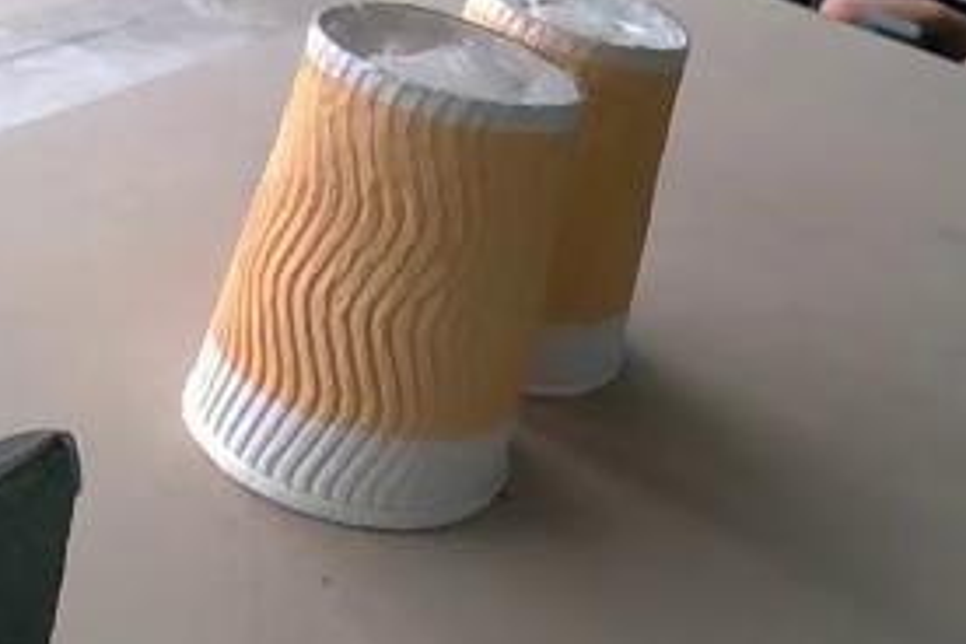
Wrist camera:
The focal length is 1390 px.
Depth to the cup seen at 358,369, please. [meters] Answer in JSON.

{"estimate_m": 0.258}

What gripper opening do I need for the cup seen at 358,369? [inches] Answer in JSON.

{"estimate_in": 2.3}

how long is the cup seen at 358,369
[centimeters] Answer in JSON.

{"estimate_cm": 10.4}

